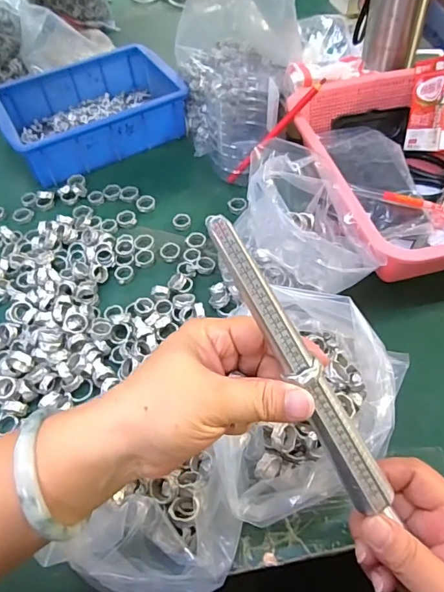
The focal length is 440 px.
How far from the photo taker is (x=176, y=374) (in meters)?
0.22

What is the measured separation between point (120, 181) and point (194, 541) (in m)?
0.44

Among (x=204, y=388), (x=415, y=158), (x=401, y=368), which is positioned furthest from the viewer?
(x=415, y=158)

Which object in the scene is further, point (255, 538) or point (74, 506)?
point (255, 538)

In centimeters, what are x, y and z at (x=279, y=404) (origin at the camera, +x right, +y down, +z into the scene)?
(2.9, 5.4, 22.1)

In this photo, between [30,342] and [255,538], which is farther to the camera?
[30,342]

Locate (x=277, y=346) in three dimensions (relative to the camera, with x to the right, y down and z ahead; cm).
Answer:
(2.8, 2.6, 22.3)

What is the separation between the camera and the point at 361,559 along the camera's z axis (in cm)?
25.1

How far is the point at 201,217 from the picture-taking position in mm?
534

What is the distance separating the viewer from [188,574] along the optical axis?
294 mm

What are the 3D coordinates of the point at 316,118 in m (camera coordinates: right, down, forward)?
(0.125, -0.233, 0.566)

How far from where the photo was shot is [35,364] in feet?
1.36

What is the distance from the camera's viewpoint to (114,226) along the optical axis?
53.1 centimetres

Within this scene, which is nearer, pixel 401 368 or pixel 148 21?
pixel 401 368

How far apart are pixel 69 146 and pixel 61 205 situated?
7.6 centimetres

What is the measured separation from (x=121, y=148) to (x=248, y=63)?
211mm

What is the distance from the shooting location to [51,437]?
0.22m

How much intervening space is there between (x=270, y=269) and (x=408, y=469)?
22.0cm

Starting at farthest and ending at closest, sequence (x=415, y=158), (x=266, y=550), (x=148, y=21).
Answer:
(x=148, y=21), (x=415, y=158), (x=266, y=550)

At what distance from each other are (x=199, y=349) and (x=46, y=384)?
22.6 cm

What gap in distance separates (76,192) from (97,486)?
1.414 ft

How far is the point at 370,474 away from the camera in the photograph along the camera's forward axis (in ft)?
0.79

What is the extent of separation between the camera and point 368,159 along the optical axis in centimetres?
51.2
